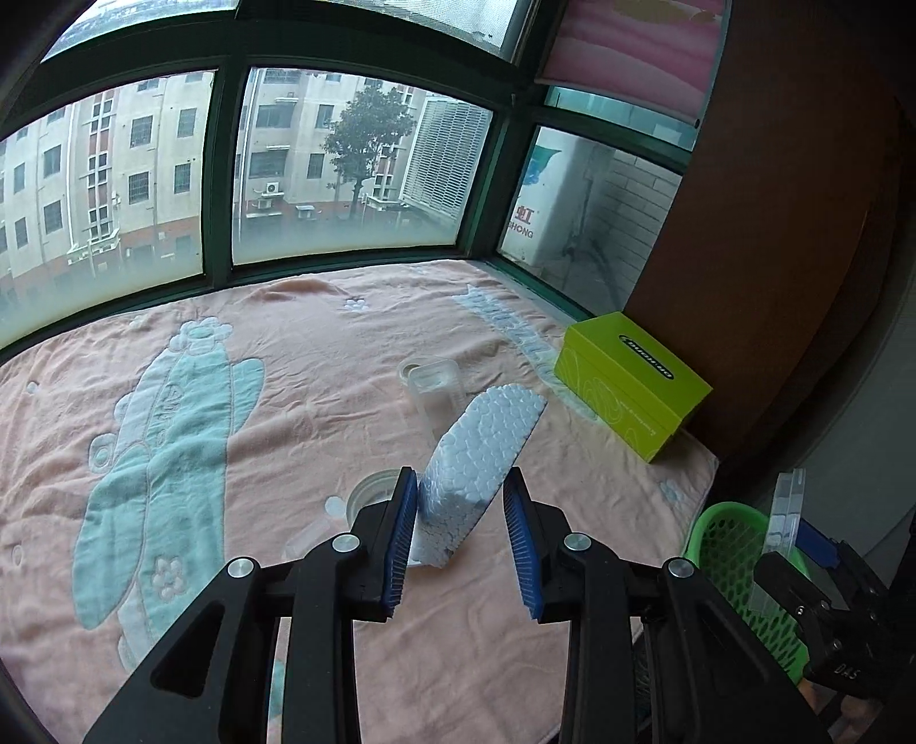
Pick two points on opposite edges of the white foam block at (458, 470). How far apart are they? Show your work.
Real size ≈ 2.3 cm
Edge pixels: (432, 455), (496, 493)
Size in pixels = √((496 − 432)² + (493 − 455)²) = 74 px
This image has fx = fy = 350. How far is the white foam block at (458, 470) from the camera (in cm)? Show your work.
Distance = focal length × real size / size in pixels = 350 × 2.3 / 74 = 10.9 cm
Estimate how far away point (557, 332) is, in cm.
64.5
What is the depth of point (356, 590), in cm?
6.2
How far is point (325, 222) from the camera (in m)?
0.613
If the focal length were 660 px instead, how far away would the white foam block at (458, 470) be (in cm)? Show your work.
Distance = focal length × real size / size in pixels = 660 × 2.3 / 74 = 20.5 cm
